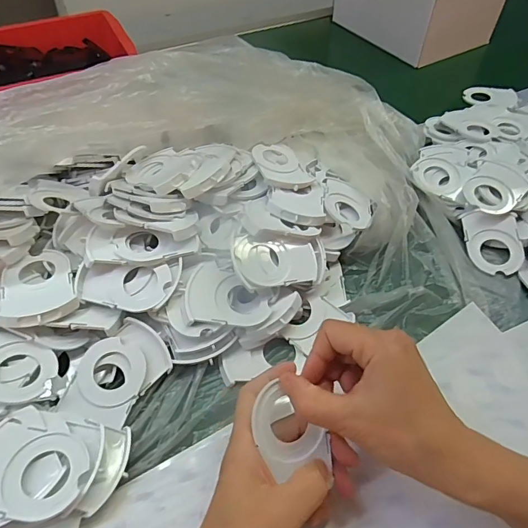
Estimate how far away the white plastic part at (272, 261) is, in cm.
38.5
